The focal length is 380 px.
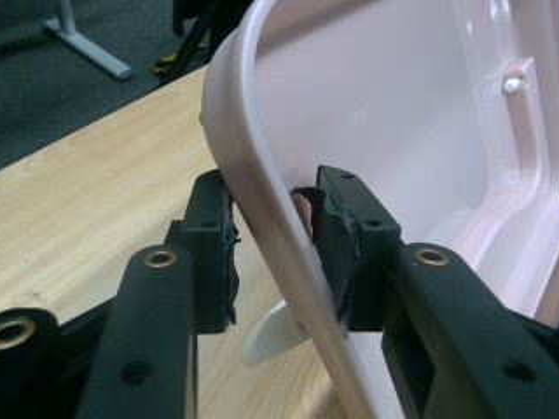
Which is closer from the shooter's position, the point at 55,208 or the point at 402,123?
the point at 402,123

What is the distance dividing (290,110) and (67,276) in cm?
22.5

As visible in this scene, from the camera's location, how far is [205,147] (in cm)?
38.8

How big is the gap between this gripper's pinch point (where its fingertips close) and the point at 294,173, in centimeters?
4.1

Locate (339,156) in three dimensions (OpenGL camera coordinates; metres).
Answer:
(0.026, 0.023, -0.168)

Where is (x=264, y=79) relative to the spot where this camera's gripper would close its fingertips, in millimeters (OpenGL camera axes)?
(-2, 43, -31)

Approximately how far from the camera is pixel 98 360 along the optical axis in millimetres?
50

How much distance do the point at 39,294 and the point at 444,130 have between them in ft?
0.951

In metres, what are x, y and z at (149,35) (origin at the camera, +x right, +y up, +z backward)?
(-0.607, 0.811, -1.718)

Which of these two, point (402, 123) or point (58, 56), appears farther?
point (58, 56)

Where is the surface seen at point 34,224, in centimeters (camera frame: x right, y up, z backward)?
(-20.1, -1.2, -29.5)

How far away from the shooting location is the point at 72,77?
4.717 ft

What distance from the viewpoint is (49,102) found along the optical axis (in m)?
1.328

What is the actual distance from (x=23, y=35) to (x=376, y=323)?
2.008 meters

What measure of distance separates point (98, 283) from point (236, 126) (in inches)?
9.30

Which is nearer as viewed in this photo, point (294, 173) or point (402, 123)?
point (294, 173)

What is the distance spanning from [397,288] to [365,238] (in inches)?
0.48

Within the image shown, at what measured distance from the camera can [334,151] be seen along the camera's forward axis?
0.166 m

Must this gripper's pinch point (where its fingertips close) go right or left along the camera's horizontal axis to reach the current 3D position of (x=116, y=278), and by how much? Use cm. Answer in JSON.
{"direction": "left", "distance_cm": 12.1}

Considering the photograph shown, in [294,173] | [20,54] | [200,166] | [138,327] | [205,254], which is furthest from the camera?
[20,54]

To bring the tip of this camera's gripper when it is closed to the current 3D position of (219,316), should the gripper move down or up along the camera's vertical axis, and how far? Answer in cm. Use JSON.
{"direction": "down", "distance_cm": 2.8}

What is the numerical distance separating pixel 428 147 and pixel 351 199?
135 millimetres

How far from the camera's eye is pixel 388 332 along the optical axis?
8.3 centimetres

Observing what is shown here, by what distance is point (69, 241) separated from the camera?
0.956 feet

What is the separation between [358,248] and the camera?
0.083 meters

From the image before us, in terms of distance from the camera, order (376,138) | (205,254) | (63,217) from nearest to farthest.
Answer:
1. (205,254)
2. (376,138)
3. (63,217)

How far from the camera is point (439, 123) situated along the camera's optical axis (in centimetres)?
21.7
